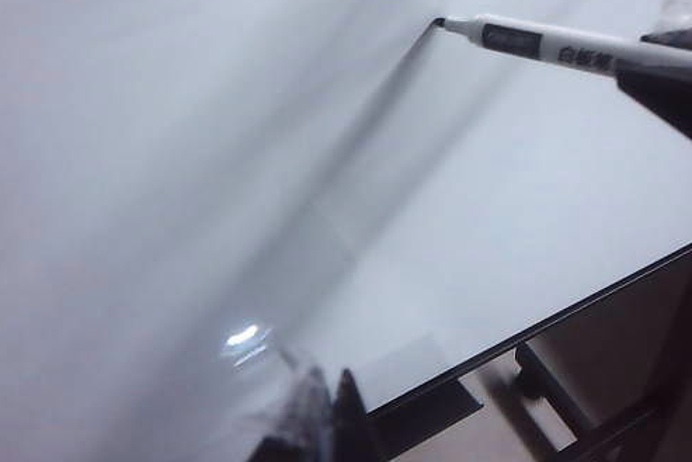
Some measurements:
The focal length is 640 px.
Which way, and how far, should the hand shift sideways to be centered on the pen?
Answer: 8.5 cm right.
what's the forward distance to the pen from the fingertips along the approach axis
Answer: Roughly 16.5 cm.
